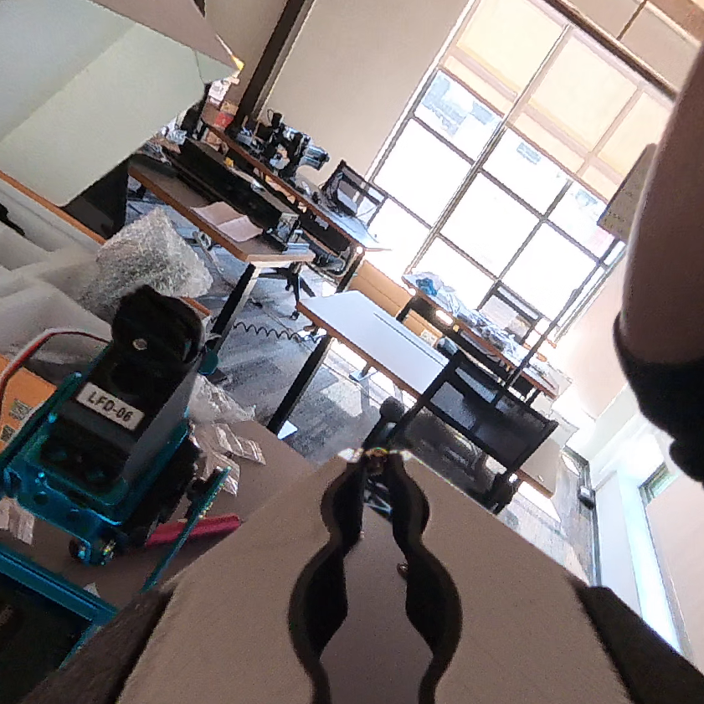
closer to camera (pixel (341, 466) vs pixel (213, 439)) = Pixel (341, 466)
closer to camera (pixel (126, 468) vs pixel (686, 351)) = Pixel (126, 468)
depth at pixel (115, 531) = 8 inches
